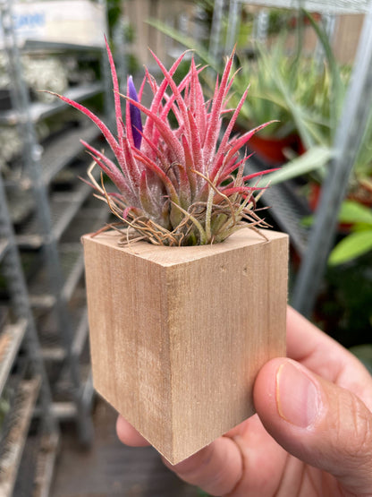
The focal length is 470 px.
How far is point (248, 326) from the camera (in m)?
0.15
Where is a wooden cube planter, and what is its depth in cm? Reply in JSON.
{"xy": [185, 331], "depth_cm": 13.1}
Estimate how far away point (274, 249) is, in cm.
14.9
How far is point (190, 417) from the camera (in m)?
0.14
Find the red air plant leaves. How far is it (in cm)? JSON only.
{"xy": [177, 159], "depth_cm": 13.7}
